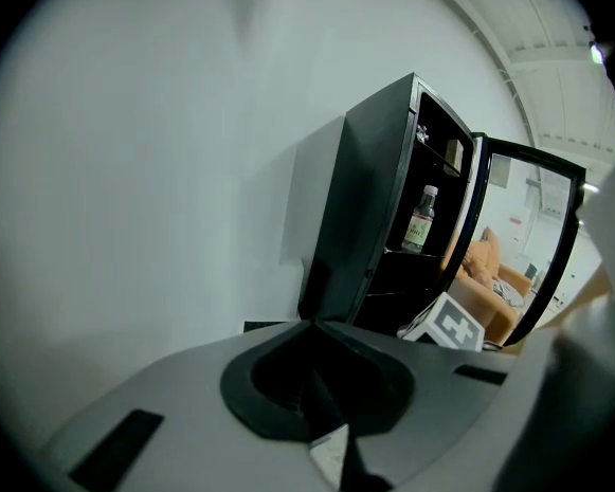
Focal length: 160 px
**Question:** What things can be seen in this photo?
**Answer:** An open black cabinet or mini fridge, a bottle on its shelf, a box with a cross on it, an orange armchair and part of a gripper.

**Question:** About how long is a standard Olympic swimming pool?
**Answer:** 50 metres

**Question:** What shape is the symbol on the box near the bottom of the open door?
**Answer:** A plus sign or cross

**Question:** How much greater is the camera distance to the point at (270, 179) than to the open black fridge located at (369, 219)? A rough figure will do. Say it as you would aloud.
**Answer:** one hundred ten millimetres

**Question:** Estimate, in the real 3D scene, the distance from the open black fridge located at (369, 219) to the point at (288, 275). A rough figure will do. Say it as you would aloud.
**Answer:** four hundred two millimetres

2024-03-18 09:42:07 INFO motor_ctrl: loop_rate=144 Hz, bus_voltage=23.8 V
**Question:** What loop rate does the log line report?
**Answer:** The log line reports a loop rate of 144 Hz.

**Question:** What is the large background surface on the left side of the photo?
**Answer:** A plain white wall

